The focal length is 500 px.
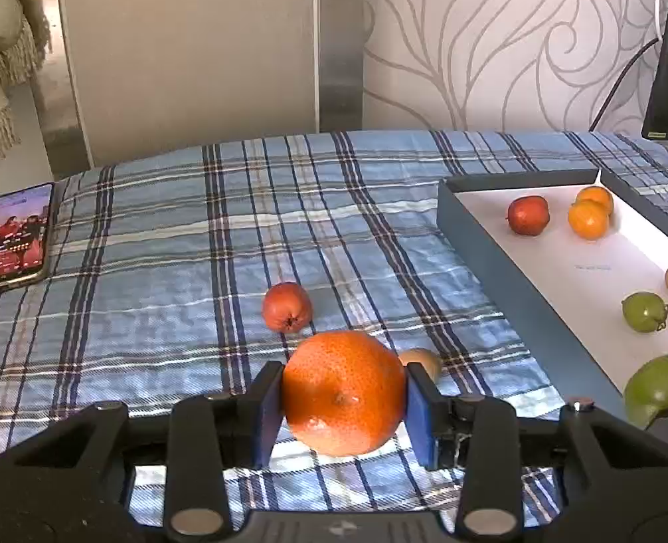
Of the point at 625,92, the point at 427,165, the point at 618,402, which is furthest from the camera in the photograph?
the point at 625,92

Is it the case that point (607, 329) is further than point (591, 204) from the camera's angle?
No

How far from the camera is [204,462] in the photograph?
0.08 meters

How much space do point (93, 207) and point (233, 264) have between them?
0.17 meters

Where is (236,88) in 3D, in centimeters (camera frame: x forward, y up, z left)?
(53.8, 20.9, 11.3)

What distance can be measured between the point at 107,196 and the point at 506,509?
0.45 meters

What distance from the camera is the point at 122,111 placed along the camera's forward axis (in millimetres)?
525

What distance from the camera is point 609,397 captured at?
207 mm

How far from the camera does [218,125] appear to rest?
561mm

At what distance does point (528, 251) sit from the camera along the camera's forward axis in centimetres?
36.5

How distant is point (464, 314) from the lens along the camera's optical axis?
31.6 cm

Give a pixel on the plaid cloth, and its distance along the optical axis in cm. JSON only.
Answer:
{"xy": [147, 267], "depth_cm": 35.5}

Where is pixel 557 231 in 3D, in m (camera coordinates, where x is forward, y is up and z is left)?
(0.387, 0.033, -0.188)

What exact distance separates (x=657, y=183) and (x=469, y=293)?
0.34 meters

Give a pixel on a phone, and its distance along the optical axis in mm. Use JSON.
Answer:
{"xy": [11, 237], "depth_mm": 375}

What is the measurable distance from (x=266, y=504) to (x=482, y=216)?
28.2 cm

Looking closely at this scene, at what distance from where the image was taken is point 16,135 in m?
0.45

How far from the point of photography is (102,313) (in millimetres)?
314

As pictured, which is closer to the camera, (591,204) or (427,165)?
(591,204)
